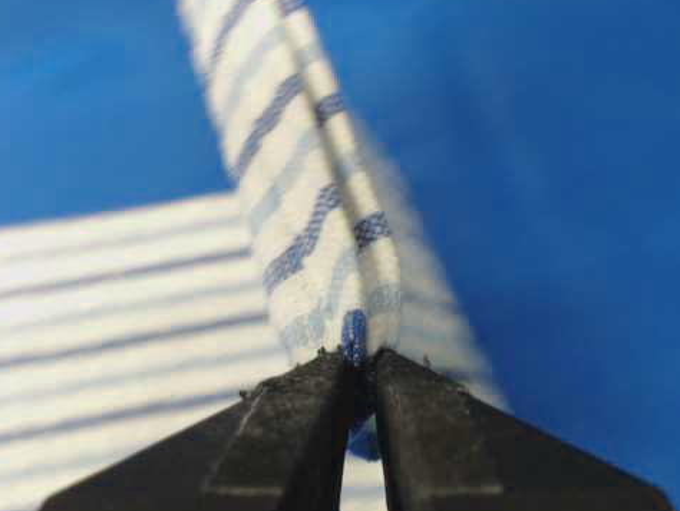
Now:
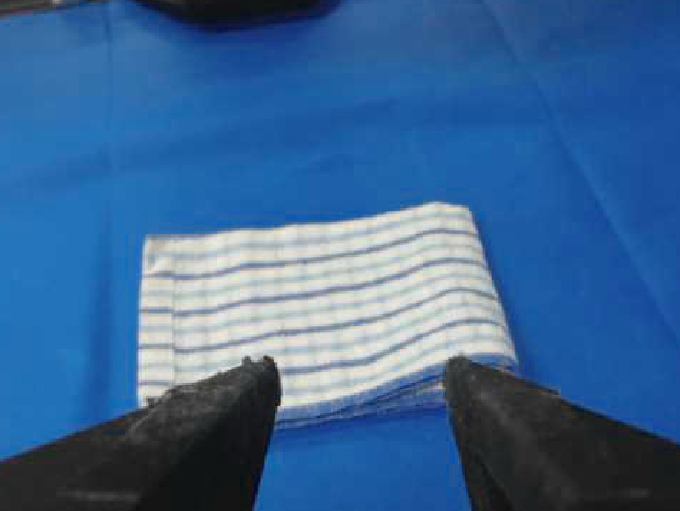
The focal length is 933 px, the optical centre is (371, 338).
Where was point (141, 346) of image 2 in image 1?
out of view
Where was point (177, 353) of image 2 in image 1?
out of view
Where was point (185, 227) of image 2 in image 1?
out of view
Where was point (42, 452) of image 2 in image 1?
on the gripper
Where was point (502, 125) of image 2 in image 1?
[348, 34]
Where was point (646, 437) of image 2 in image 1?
on the gripper
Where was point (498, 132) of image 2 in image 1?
[342, 48]
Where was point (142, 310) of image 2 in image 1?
out of view
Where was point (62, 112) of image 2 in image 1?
out of view
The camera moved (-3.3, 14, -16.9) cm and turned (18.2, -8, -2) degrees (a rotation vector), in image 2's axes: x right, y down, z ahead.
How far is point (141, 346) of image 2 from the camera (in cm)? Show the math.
In image 1: out of view, so can't triangulate
Depth by eye ≈ 47.0 cm
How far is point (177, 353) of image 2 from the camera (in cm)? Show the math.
In image 1: out of view, so can't triangulate
Depth by eye ≈ 46.8 cm
